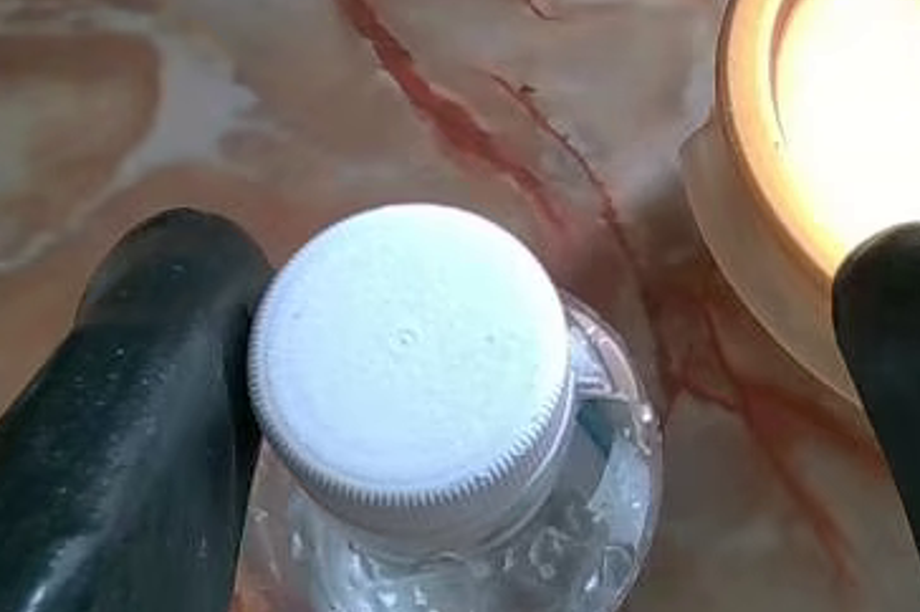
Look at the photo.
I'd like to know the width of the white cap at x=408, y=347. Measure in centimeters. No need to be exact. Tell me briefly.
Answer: The white cap at x=408, y=347 is roughly 3 cm across.
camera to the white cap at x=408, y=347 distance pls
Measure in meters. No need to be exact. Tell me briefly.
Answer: The depth of the white cap at x=408, y=347 is 0.09 m.
